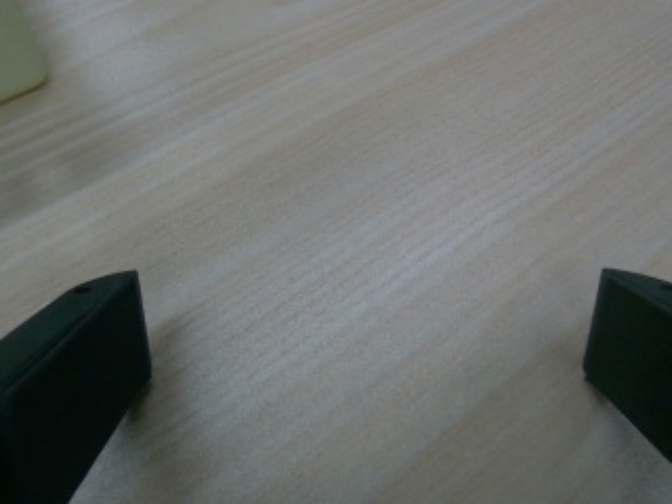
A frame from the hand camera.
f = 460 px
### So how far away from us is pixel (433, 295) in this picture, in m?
About 0.108 m

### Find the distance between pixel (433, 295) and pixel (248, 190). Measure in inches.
About 2.2 in

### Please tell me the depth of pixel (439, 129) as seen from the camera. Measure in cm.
About 13.2 cm

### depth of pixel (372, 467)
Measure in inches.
About 3.6 in

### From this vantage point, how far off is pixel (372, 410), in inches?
About 3.8 in

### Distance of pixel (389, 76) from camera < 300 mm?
Yes

